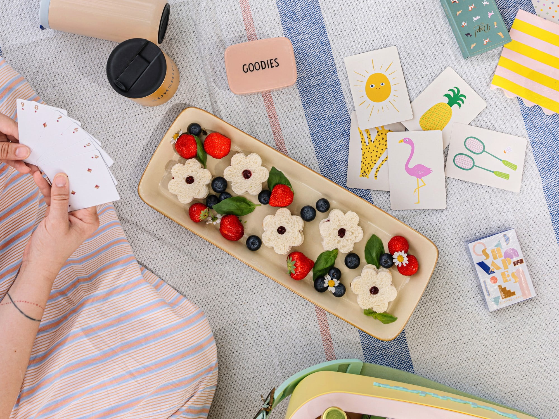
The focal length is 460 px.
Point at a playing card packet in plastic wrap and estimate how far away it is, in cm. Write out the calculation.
Pixel: (501, 269)
Endpoints: (490, 235), (512, 303)
Apparent size = sqrt((512 - 490)**2 + (303 - 235)**2) = 71 px
Actual size ~ 9.0 cm
Depth = focal length * actual size / apparent size = 460 * 9.0 / 71 = 58.3 cm
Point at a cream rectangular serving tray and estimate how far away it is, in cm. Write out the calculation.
Pixel: (312, 237)
Endpoints: (156, 149), (419, 297)
Apparent size = sqrt((419 - 156)**2 + (297 - 149)**2) = 302 px
Actual size ~ 37.2 cm
Depth = focal length * actual size / apparent size = 460 * 37.2 / 302 = 56.7 cm
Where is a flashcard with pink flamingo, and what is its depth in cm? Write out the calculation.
Pixel: (416, 170)
Endpoints: (413, 131), (419, 209)
Apparent size = sqrt((419 - 413)**2 + (209 - 131)**2) = 78 px
Actual size ~ 9.9 cm
Depth = focal length * actual size / apparent size = 460 * 9.9 / 78 = 58.4 cm
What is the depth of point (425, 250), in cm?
54.8
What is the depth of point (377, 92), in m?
0.586
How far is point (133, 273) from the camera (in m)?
0.537
